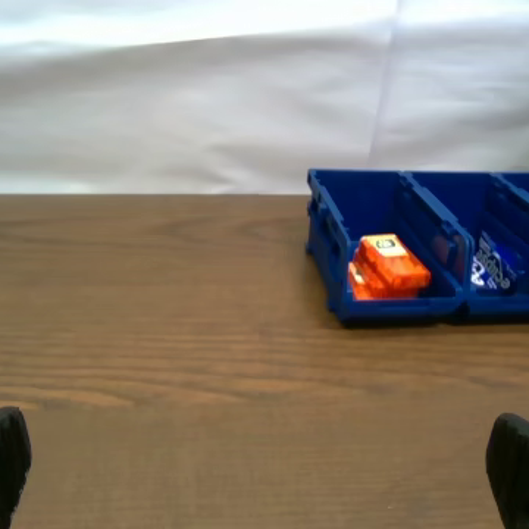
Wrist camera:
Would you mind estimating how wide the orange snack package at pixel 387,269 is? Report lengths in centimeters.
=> 6.1 cm
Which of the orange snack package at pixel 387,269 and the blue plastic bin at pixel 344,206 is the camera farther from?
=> The blue plastic bin
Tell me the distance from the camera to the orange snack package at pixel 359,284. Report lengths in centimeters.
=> 40.7 cm
